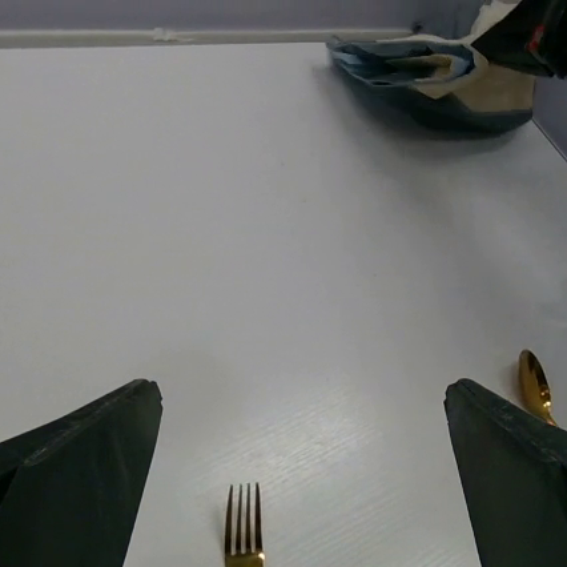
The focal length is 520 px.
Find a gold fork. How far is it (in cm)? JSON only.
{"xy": [244, 555], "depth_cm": 34.7}
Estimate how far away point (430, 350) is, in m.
0.49
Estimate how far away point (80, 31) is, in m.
0.55
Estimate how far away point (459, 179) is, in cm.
63.6
